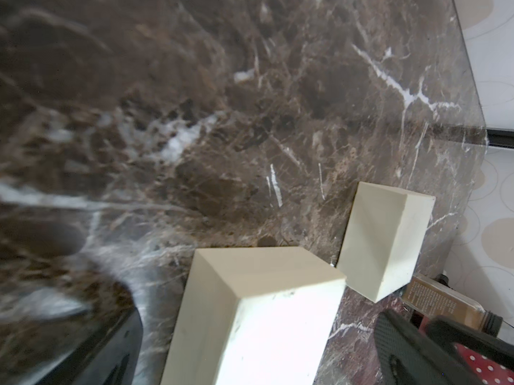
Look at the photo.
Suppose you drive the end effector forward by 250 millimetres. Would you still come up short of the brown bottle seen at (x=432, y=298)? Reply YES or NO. NO
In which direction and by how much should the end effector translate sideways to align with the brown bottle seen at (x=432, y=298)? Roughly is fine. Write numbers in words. right by two hundred forty-seven millimetres
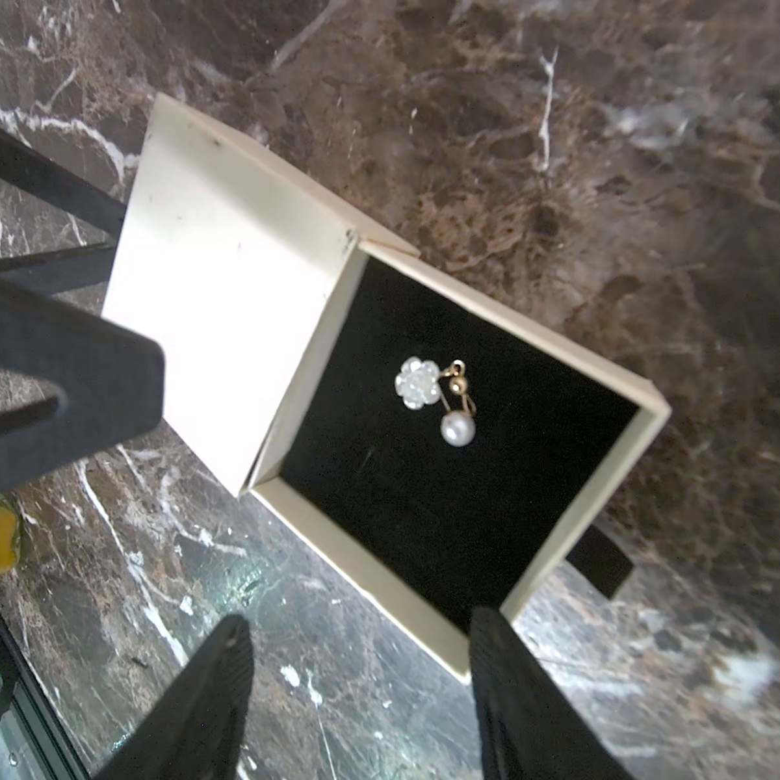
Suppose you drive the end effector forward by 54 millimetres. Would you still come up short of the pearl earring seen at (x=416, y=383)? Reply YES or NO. NO
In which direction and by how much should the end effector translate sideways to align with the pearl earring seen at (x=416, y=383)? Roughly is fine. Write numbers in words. right by thirteen millimetres
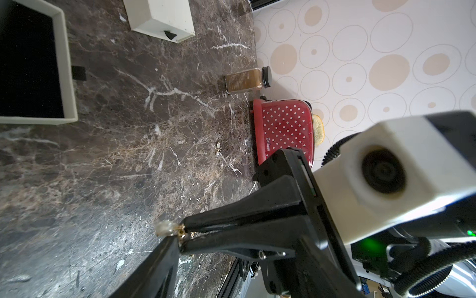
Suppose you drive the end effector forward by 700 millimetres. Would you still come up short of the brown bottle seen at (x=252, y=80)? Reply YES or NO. NO
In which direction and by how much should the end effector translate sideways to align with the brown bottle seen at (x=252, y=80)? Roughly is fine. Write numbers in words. right by thirty-seven millimetres
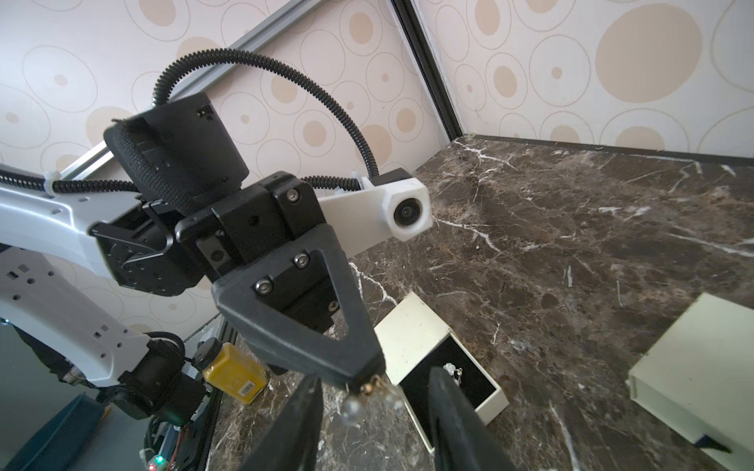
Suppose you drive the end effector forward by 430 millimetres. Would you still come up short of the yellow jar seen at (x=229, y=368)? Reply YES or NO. NO
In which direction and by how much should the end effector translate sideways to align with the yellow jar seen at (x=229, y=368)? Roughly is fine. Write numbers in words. left by two hundred seventeen millimetres
